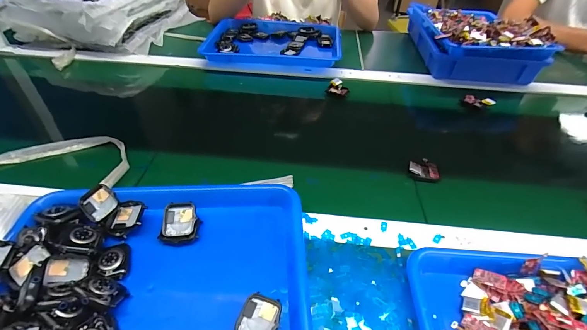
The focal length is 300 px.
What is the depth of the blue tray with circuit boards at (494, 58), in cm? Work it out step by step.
Opposite edges: (408, 31), (563, 49)
Physical span ≈ 38.6 cm
Span in pixels = √((563 - 408)² + (49 - 31)²) = 156 px
Depth = focal length · physical span / span in pixels = 300 · 38.6 / 156 = 74.2 cm
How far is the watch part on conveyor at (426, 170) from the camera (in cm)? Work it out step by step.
Opposite edges: (408, 170), (438, 170)
Physical span ≈ 4.8 cm
Span in pixels = 438 - 408 = 30 px
Depth = focal length · physical span / span in pixels = 300 · 4.8 / 30 = 48.0 cm
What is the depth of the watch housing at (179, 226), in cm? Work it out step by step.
Opposite edges: (162, 222), (201, 222)
Physical span ≈ 4.9 cm
Span in pixels = 201 - 162 = 39 px
Depth = focal length · physical span / span in pixels = 300 · 4.9 / 39 = 37.7 cm
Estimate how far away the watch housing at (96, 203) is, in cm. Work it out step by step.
Opposite edges: (84, 214), (113, 192)
Physical span ≈ 4.7 cm
Span in pixels = √((113 - 84)² + (214 - 192)²) = 36 px
Depth = focal length · physical span / span in pixels = 300 · 4.7 / 36 = 39.2 cm
